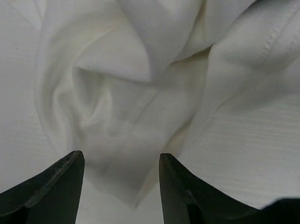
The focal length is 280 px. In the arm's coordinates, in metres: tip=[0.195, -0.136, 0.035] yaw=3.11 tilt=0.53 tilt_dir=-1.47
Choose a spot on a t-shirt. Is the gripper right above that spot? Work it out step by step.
T-shirt: pixel (118, 94)
Going straight down, the gripper lands at: (123, 141)
Offset right in the picture ≈ -0.003 m
Offset up in the picture ≈ 0.031 m
Picture right, in the arm's axes = (cos(yaw), sin(yaw)) = (cos(3.11), sin(3.11)) = (-1.000, 0.032)
Picture up, in the arm's axes = (-sin(yaw), cos(yaw)) = (-0.032, -1.000)
Move = offset right * picture right + offset up * picture up = -0.003 * (-1.000, 0.032) + 0.031 * (-0.032, -1.000) = (0.002, -0.031) m
Target = tip + move = (0.195, -0.136) + (0.002, -0.031) = (0.197, -0.167) m
Distance to move = sqrt(0.002^2 + (-0.031)^2) = 0.031 m
Lined up (within 0.02 m)? 0.031 >= 0.02, so no
